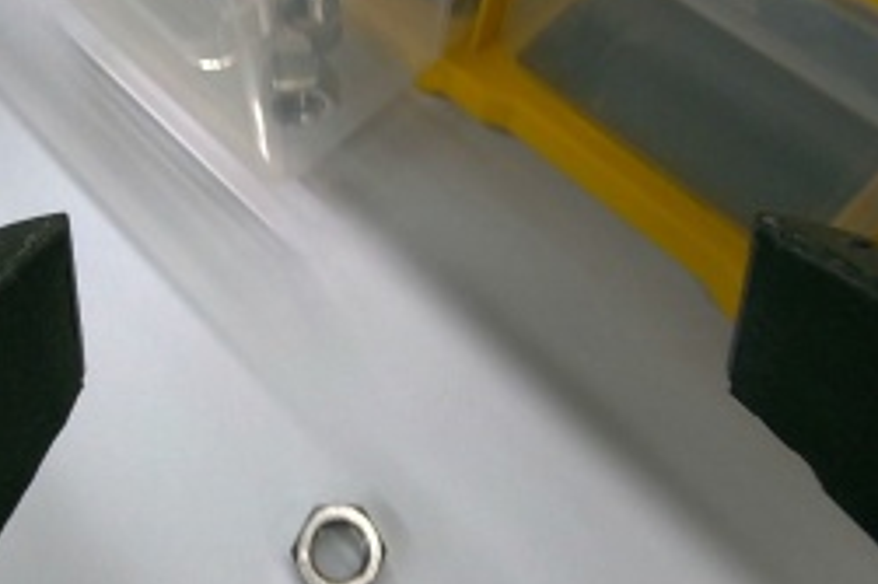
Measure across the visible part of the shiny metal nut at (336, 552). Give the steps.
Real size: about 2.1 cm
Endpoints: (295, 552), (383, 552)
Apparent size = 383 - 295 = 88 px
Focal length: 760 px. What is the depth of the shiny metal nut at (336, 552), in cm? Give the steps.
Distance = focal length * real size / apparent size = 760 * 2.1 / 88 = 18.1 cm
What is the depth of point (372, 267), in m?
0.230
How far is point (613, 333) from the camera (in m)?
0.221
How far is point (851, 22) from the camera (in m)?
0.144
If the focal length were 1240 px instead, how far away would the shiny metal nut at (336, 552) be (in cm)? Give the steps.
Distance = focal length * real size / apparent size = 1240 * 2.1 / 88 = 29.6 cm
